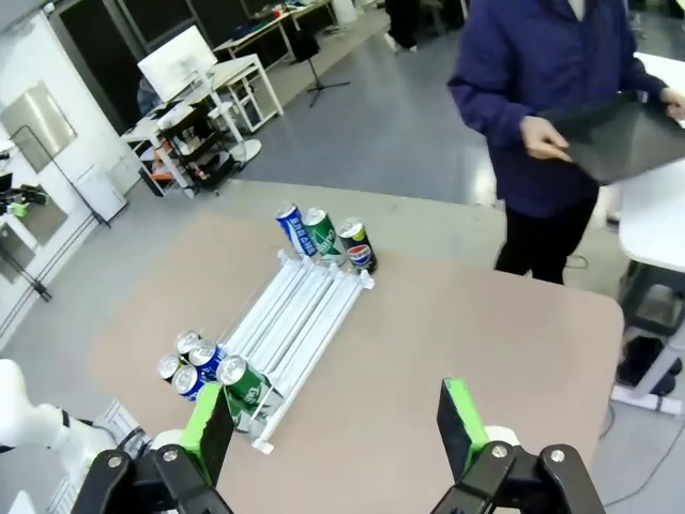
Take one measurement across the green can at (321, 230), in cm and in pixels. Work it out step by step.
Real size ≈ 13.3 cm
Edges: (310, 208), (338, 264)
Size in the image = √((338 - 310)² + (264 - 208)²) = 63 px
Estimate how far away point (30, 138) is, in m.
2.959
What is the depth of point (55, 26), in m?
2.722
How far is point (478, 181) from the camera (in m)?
2.176
